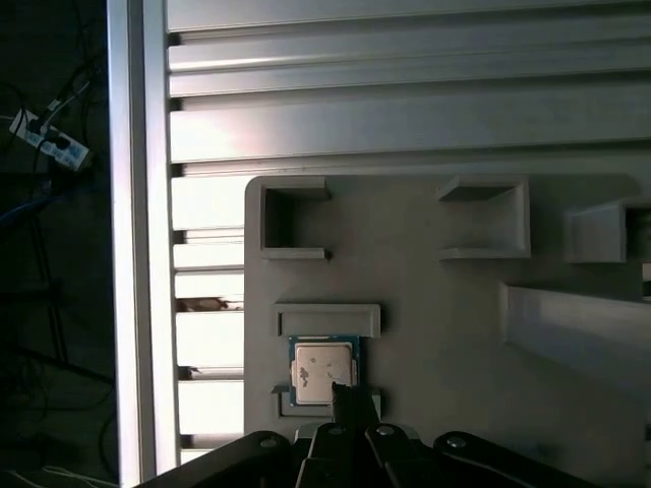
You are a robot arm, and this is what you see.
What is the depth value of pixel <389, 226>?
22 cm
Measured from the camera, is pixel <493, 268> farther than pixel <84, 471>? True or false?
false
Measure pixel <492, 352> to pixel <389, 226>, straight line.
9 cm
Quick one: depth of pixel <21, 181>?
107 cm
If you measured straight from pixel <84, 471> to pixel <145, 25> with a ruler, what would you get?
126 cm
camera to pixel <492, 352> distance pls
22 cm
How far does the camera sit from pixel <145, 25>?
24 cm
